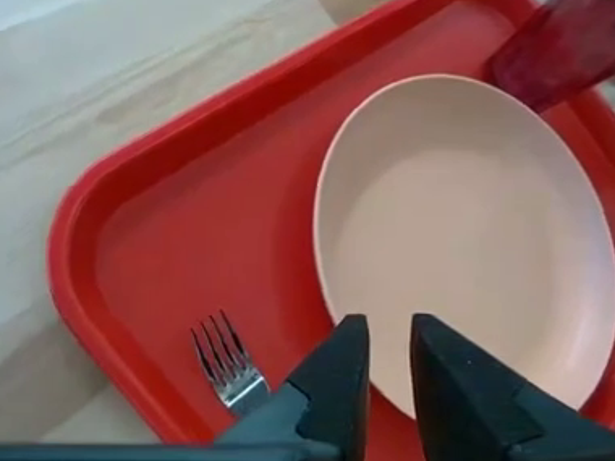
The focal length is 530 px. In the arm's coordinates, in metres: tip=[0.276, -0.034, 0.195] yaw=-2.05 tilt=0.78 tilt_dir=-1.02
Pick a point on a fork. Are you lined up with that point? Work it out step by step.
Fork: pixel (233, 374)
Where the gripper would land if lowered straight down: (197, 384)
Offset right in the image ≈ 0.020 m
Offset up in the image ≈ 0.006 m
Image right, in the arm's axes = (cos(yaw), sin(yaw)) = (cos(-2.05), sin(-2.05)) = (-0.461, -0.887)
Image up, in the arm's axes = (-sin(yaw), cos(yaw)) = (0.887, -0.461)
Move = offset right × image right + offset up × image up = 0.020 × (-0.461, -0.887) + 0.006 × (0.887, -0.461) = (-0.004, -0.021) m
New position = tip + move = (0.276, -0.034) + (-0.004, -0.021) = (0.272, -0.055) m
Distance to move = √((-0.004)² + (-0.021)²) = 0.021 m
Lined up (within 0.02 m)? 0.021 ≥ 0.02, so no
